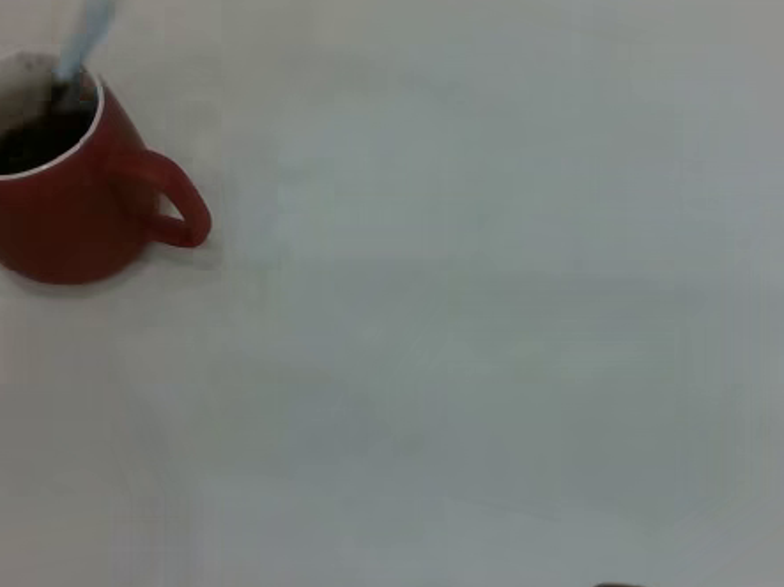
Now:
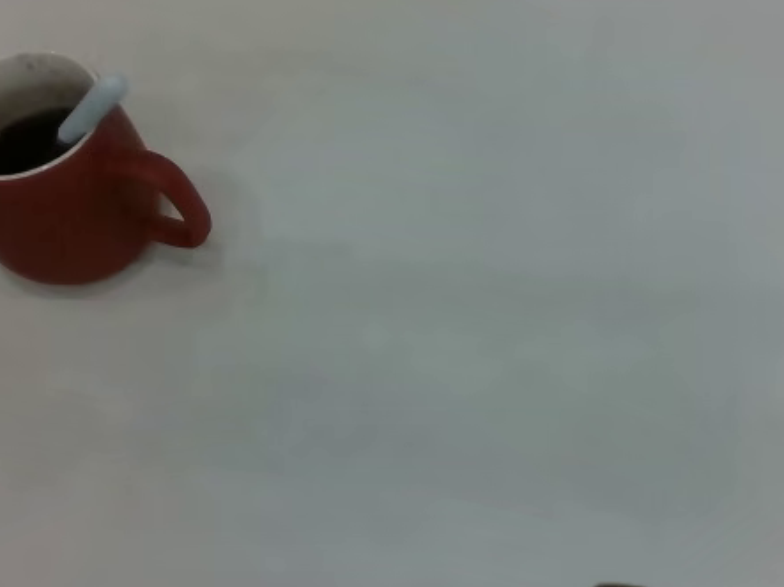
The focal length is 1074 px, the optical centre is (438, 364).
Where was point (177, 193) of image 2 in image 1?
[177, 192]
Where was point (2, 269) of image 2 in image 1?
[3, 269]
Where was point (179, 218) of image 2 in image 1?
[179, 217]
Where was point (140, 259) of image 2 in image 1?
[141, 258]
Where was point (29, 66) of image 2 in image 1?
[29, 65]
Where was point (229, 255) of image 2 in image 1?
[229, 254]
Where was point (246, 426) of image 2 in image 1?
[247, 426]
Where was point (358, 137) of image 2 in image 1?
[359, 135]
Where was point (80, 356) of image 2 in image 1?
[81, 355]
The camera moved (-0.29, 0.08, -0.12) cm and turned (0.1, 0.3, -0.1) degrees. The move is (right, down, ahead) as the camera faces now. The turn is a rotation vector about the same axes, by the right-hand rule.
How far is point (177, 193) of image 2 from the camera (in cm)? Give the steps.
Match in image 1: (177, 192)
Lens distortion: small
Corrected for the turn = (177, 192) rotated by (-0.1, -0.3, 0.1) degrees = (171, 193)
Disparity in x = 171 - 177 = -6 px, too small to triangulate
Estimated depth ≈ 54.1 cm
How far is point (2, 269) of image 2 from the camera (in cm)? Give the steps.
Match in image 1: (3, 269)
Lens distortion: small
Corrected for the turn = (3, 269) rotated by (-0.1, -0.3, 0.1) degrees = (-3, 270)
Disparity in x = -3 - 2 = -5 px, too small to triangulate
Estimated depth ≈ 58.6 cm
